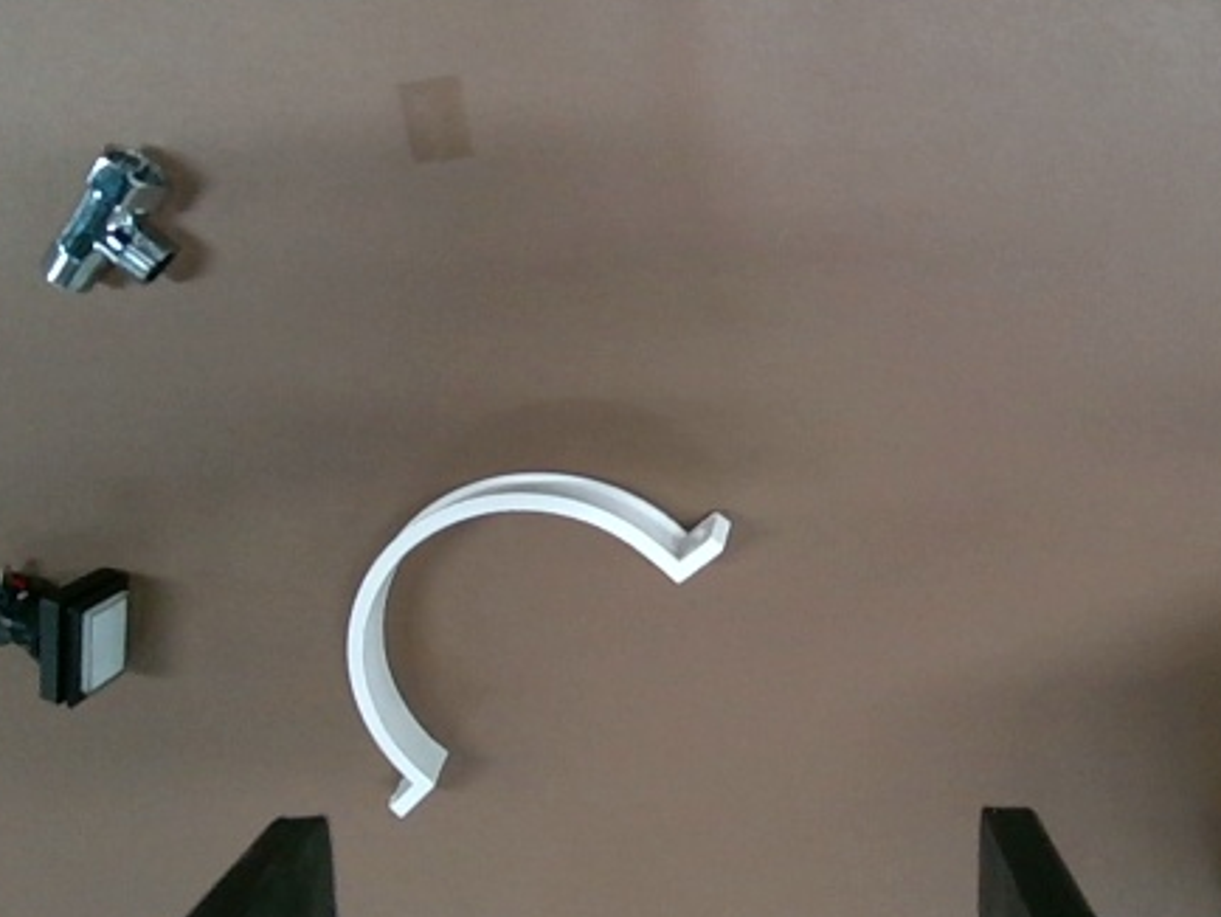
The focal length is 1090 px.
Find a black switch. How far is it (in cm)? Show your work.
Position in the image: (63, 628)
Endpoints: (52, 583), (52, 701)
Apparent span = 701 − 583 = 118 px
Physical span ≈ 5.0 cm
Distance from the camera = focal length × physical span / apparent span = 1090 × 5.0 / 118 = 46.2 cm
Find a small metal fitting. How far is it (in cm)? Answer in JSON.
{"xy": [108, 217], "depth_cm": 40.5}
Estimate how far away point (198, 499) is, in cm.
45.8
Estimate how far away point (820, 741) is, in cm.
48.5
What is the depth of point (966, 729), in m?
0.481
